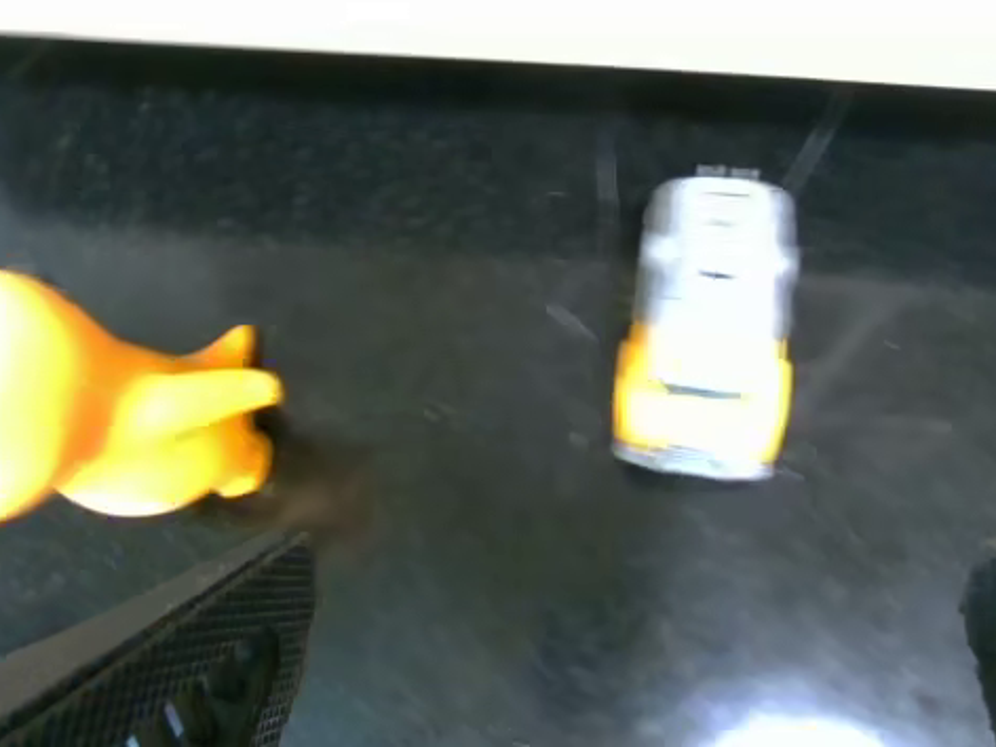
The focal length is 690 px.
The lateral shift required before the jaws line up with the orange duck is 0.16 meters to the left.
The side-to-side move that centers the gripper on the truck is 0.03 meters to the right.
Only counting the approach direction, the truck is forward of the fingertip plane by 0.15 meters.
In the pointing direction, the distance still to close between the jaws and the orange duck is 0.09 meters.
